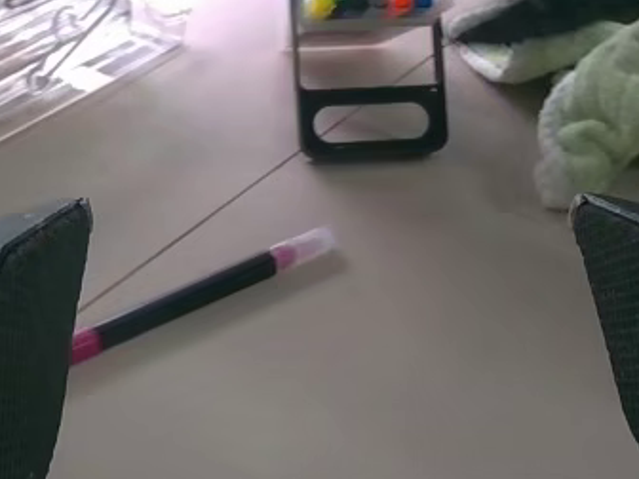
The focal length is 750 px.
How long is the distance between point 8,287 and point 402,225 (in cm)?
28.3

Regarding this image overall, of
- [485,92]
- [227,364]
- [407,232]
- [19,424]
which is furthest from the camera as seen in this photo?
[485,92]

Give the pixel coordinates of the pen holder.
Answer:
(369,48)

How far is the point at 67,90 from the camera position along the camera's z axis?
41.2 centimetres

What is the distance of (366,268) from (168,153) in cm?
12.7

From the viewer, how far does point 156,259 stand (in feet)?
1.042

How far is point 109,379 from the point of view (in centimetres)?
26.7

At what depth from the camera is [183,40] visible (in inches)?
18.68

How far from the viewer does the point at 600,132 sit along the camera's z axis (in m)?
0.348

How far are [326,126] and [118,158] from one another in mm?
107

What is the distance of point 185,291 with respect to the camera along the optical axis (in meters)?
0.293

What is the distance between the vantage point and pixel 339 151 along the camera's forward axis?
374 millimetres

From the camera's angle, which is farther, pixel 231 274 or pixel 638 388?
pixel 231 274

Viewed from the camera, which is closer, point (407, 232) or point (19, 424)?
point (19, 424)

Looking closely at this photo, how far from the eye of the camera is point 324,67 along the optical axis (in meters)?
0.452

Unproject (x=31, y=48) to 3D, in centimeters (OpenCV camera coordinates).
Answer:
(-15.3, -10.1, 38.6)

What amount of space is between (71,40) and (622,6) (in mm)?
281

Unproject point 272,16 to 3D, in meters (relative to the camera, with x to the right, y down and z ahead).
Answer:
(-0.032, -0.153, 0.507)
